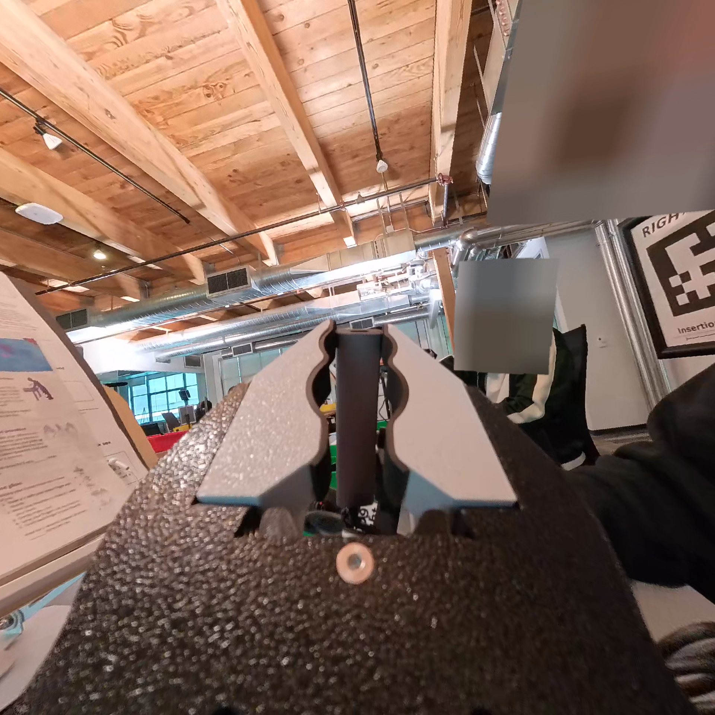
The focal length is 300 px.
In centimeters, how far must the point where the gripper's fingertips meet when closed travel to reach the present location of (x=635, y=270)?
81.2

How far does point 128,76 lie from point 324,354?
3319 mm

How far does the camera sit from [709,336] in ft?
1.785

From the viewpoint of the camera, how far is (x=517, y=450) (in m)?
0.075

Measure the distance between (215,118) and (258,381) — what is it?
3.424 meters

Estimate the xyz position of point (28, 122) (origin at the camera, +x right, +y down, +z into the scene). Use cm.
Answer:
(-260.2, -185.7, 237.2)

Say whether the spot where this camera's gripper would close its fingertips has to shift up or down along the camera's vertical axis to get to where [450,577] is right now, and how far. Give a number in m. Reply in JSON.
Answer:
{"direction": "down", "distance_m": 0.050}

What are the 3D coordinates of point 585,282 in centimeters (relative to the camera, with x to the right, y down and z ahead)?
(271.4, -89.9, 357.6)

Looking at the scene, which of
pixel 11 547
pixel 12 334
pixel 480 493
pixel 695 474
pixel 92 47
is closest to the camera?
pixel 480 493

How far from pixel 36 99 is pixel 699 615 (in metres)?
3.913

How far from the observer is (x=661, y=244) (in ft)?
1.941

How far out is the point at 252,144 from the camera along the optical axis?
287.8 cm

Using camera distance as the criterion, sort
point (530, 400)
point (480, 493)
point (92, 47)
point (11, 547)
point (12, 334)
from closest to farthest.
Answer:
1. point (480, 493)
2. point (11, 547)
3. point (12, 334)
4. point (530, 400)
5. point (92, 47)

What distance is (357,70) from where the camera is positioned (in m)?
2.375

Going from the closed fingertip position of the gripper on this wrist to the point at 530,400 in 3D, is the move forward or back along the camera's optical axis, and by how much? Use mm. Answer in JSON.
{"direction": "forward", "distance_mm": 895}

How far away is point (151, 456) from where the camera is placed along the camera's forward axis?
0.438 meters

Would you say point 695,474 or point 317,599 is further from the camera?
point 695,474

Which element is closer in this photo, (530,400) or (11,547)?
(11,547)

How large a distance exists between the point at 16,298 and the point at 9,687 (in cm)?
46.4

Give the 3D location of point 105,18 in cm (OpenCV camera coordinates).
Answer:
(-155.1, -208.7, 184.6)

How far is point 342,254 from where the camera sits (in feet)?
13.100

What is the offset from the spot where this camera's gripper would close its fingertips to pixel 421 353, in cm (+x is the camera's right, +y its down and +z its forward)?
(2.4, 1.3, -4.1)

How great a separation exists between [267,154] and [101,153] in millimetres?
1464

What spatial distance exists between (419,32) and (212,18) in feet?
4.649

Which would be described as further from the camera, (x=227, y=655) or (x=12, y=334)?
(x=12, y=334)

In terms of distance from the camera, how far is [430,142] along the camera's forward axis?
319.2 centimetres

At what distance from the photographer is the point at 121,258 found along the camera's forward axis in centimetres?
427.4
